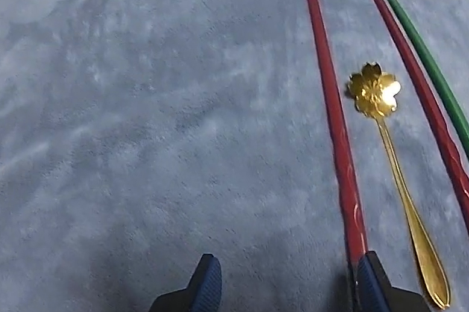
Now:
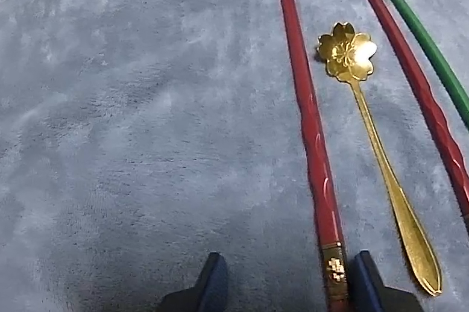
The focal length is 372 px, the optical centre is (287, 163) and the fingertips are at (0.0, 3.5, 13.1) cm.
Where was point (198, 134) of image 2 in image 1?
[242, 160]
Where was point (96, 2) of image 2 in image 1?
[141, 27]
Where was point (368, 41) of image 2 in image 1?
[393, 81]
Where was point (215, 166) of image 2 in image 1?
[257, 190]
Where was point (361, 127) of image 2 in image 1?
[385, 159]
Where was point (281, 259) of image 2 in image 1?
[314, 273]
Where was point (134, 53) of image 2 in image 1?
[181, 81]
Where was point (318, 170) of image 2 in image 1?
[349, 196]
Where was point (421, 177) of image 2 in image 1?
[436, 205]
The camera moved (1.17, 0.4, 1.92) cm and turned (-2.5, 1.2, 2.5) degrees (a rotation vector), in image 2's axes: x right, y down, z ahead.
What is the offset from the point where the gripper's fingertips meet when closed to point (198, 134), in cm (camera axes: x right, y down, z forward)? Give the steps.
Match in image 1: (242, 160)
Lens distortion: small
Without the rotation = (242, 160) rotated by (2.5, -1.2, -2.5) degrees = (234, 146)
Disparity in x = 234 − 198 = 36 px
Pixels from centre = 234 − 287 = -53 px
Depth = (focal length × move right − pixels from centre × move ahead) ÷ disparity = (372 × 1.17 − (-53) × 1.92) ÷ 36 = (435.24 − (-101.76)) ÷ 36 = 537 ÷ 36 = 14.9 cm
Right of the camera = (x − centre x) × depth ÷ focal length = (198 − 287) × 14.9 ÷ 372 = -3.6 cm
Down from the camera = (y − centre y) × depth ÷ focal length = (134 − 163) × 14.9 ÷ 372 = -1.2 cm
Offset = (right, down, depth) − fingertips = (-3.6, -1.2, 14.9) − (0.0, 3.5, 13.1) = (-3.6, -4.7, 1.8) cm
Between the fingers? no
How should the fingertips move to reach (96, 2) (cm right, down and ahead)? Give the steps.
Match in image 1: (141, 27)
Lens distortion: too large to triangulate
Depth ≈ 16.5 cm
Right of the camera ≈ -10.2 cm
Down from the camera ≈ -8.6 cm
Offset = (right, down, depth) − fingertips = (-10.2, -8.6, 16.5) − (0.0, 3.5, 13.1) = (-10.2, -12.1, 3.4) cm
Between the fingers? no
